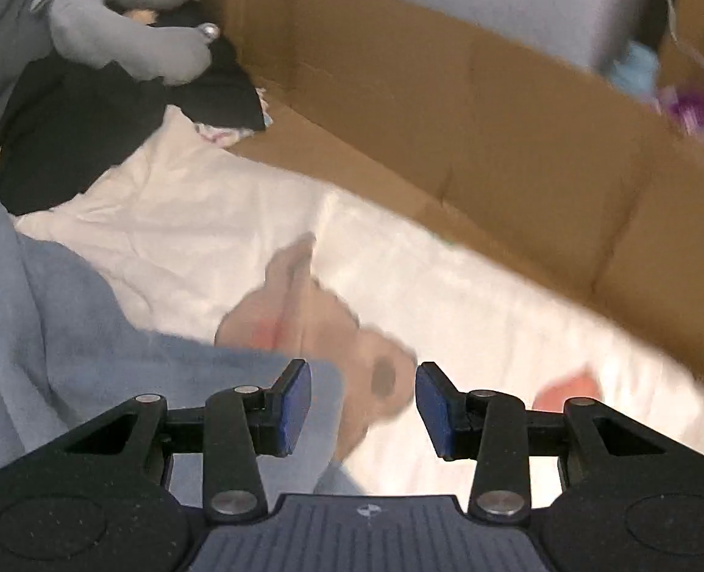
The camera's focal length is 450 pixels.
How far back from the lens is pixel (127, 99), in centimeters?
Around 46.5 cm.
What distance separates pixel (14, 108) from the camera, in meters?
Around 0.478 m.
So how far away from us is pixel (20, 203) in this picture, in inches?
Around 17.4 in.
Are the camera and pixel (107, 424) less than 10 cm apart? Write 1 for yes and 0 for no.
1
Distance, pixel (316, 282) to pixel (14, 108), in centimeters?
Around 50.8 cm.
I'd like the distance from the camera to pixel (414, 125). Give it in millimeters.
Around 519 mm.
